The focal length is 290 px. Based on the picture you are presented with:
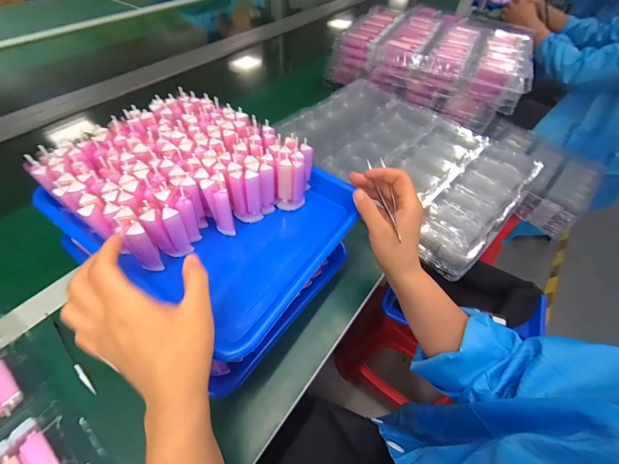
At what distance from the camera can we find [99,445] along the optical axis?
0.275 m

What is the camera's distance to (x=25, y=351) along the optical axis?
302 millimetres

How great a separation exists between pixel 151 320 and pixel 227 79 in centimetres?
129.3

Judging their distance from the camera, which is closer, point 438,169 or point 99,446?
point 99,446

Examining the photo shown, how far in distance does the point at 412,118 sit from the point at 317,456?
0.606m

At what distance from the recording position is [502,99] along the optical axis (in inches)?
23.68

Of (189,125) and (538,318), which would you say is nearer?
(189,125)

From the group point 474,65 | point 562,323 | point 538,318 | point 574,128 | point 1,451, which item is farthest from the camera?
point 562,323

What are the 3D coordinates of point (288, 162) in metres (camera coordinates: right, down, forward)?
(-0.024, -0.077, 0.319)

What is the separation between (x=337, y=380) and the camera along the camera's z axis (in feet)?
3.256

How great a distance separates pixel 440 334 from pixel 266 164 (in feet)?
0.884

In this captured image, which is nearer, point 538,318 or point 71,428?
point 71,428

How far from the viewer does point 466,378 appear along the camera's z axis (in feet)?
1.019

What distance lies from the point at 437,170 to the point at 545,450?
41.7 centimetres

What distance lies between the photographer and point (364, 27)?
0.689 metres

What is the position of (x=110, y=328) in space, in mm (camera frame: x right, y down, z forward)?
(-137, 67, 198)

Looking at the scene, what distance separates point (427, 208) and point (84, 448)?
1.602 feet

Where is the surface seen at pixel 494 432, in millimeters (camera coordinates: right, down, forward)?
(184, 200, 286)

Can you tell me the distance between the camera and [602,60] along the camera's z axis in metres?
0.894

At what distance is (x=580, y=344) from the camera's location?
0.873 ft

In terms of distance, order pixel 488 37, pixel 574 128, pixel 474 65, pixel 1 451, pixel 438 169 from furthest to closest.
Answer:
pixel 574 128 → pixel 488 37 → pixel 474 65 → pixel 438 169 → pixel 1 451

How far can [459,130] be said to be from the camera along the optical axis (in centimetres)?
57.4

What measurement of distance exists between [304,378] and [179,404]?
16.5cm
